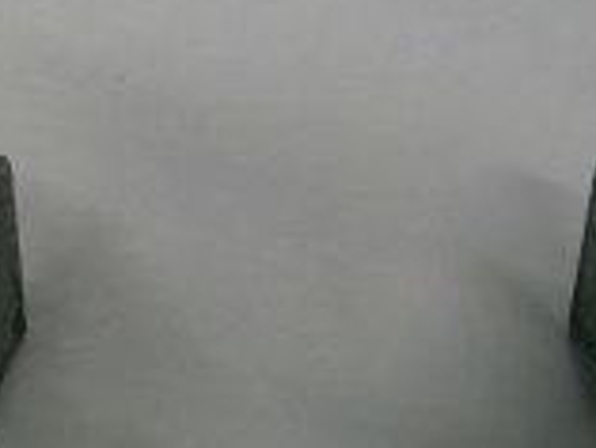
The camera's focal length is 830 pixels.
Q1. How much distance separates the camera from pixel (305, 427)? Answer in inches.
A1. 4.7 inches.

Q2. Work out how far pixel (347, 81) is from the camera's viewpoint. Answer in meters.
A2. 0.142 meters.

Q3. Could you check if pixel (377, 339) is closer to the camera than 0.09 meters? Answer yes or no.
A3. No.

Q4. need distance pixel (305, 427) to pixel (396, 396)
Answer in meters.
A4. 0.014 meters.

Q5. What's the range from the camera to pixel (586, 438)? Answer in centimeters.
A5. 12.4 centimeters.

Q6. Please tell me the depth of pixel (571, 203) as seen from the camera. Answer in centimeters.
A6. 14.0 centimeters.

